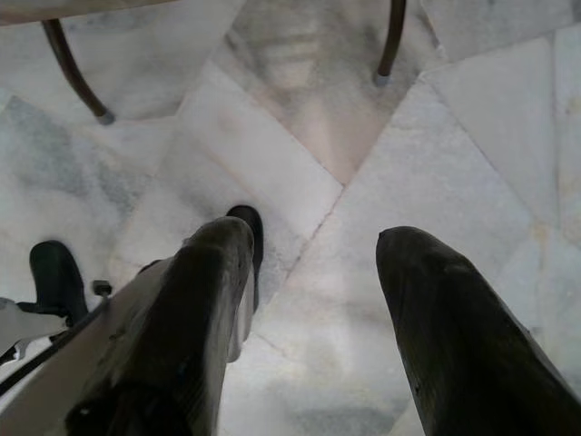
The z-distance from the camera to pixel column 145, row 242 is 24.5in.
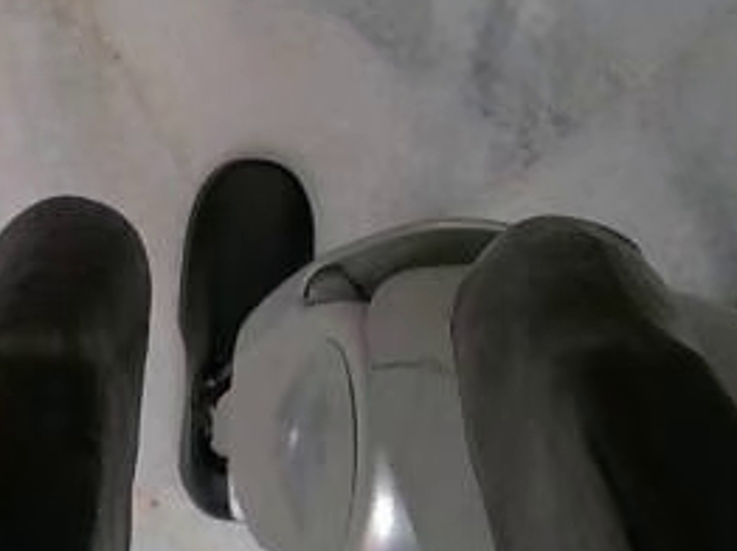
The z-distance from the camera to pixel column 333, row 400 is 12.7in.
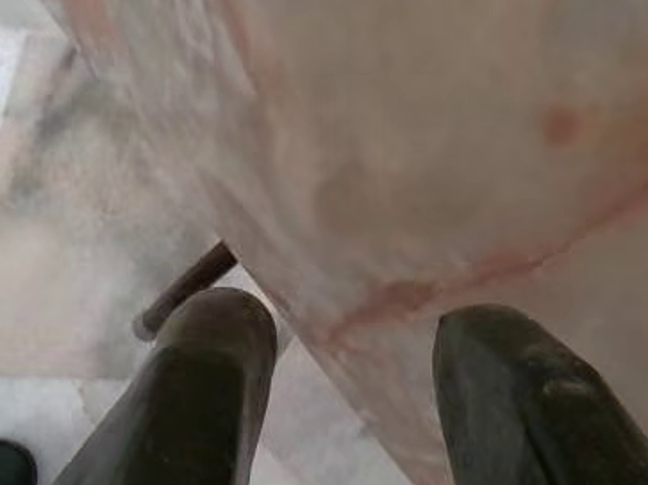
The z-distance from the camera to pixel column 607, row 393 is 2.9in.
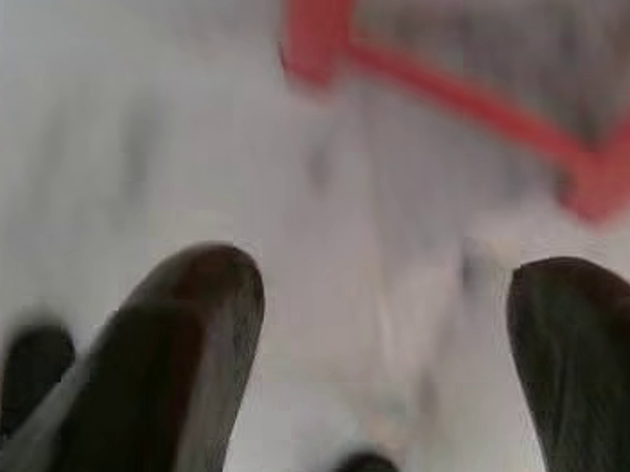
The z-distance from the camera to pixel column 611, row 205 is 21.5in.
